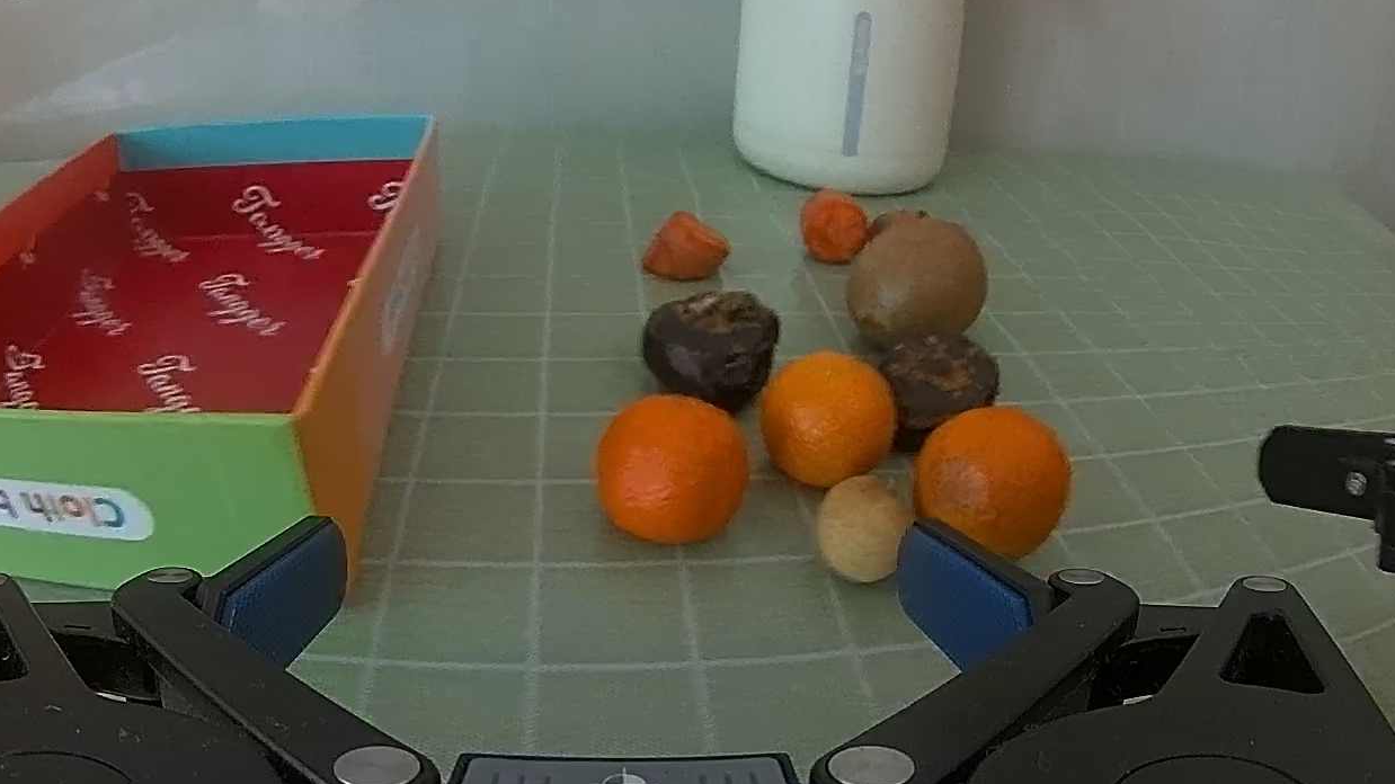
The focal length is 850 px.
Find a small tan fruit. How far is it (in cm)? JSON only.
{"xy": [860, 527], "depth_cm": 19.2}
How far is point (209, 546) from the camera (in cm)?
17.0
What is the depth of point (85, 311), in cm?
30.3
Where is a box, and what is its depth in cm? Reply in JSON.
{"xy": [152, 364], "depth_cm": 27.3}
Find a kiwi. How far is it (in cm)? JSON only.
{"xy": [922, 273], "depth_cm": 28.3}
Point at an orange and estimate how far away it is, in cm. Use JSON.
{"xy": [672, 466], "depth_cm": 19.8}
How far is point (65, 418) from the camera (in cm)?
15.0
